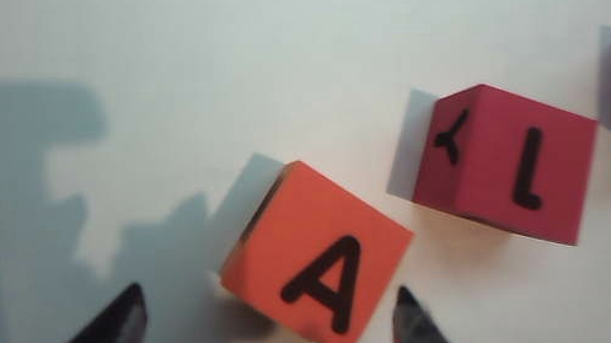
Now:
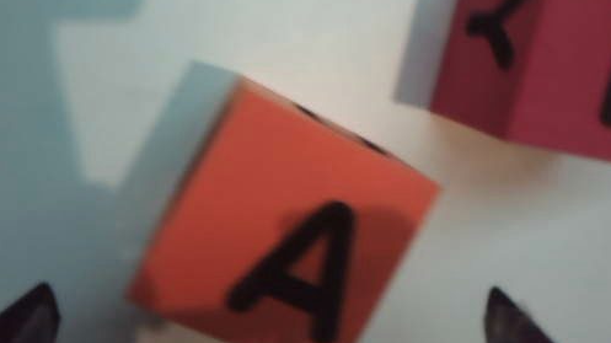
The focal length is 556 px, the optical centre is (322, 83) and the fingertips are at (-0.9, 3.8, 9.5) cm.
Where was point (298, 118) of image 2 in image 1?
[329, 181]
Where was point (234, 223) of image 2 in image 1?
[288, 244]
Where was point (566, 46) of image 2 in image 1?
[488, 151]
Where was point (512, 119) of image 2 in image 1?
[457, 195]
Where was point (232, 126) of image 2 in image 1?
[289, 182]
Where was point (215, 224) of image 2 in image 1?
[277, 243]
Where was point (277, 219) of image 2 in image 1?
[313, 244]
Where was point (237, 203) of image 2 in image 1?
[291, 231]
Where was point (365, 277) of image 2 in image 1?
[367, 291]
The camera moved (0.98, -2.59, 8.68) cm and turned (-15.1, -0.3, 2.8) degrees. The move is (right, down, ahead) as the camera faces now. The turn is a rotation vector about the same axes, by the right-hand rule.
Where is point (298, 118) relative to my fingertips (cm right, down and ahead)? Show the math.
Match in image 1: (329, 181)
Lens distortion: small
Without the rotation = (329, 181) rotated by (15.1, 0.3, -2.8) degrees = (333, 33)
Parallax in y = 33 − 118 = -85 px
Pixels from centre = 33 − 83 = -50 px
Depth = (focal length × move down − pixels from centre × move ahead) ÷ parallax = (556 × (-2.59) − (-50) × 8.68) ÷ (-85) = (-1440.04 − (-434)) ÷ (-85) = -1006.04 ÷ (-85) = 11.8 cm
Right of the camera = (x − centre x) × depth ÷ focal length = (298 − 322) × 11.8 ÷ 556 = -0.5 cm
Down from the camera = (y − centre y) × depth ÷ focal length = (118 − 83) × 11.8 ÷ 556 = 0.7 cm
From the fingertips = (right, down, depth) − fingertips = (-0.5, 0.7, 11.8) − (-0.9, 3.8, 9.5) = (0.4, -3.1, 2.3) cm
Between the fingers? no
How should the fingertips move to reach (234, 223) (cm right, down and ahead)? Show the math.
Match in image 1: (288, 244)
Lens distortion: small
Without the rotation = (288, 244) rotated by (15.1, 0.3, -2.8) degrees = (296, 95)
Parallax in y = 95 − 223 = -128 px
Pixels from centre = 95 − 83 = 12 px
Depth = (focal length × move down − pixels from centre × move ahead) ÷ parallax = (556 × (-2.59) − 12 × 8.68) ÷ (-128) = (-1440.04 − 104.16) ÷ (-128) = -1544.2 ÷ (-128) = 12.1 cm
Right of the camera = (x − centre x) × depth ÷ focal length = (234 − 322) × 12.1 ÷ 556 = -1.9 cm
Down from the camera = (y − centre y) × depth ÷ focal length = (223 − 83) × 12.1 ÷ 556 = 3.0 cm
From the fingertips = (right, down, depth) − fingertips = (-1.9, 3.0, 12.1) − (-0.9, 3.8, 9.5) = (-1.0, -0.8, 2.6) cm
Between the fingers? no
